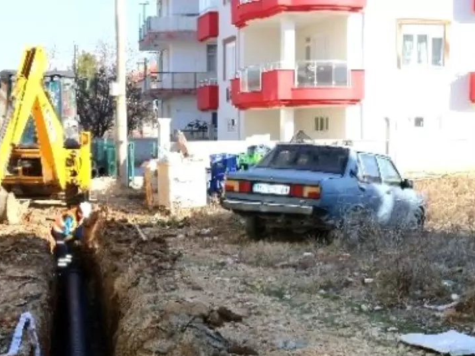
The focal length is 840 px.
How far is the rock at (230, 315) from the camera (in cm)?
790.2
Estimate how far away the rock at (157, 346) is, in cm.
720.7
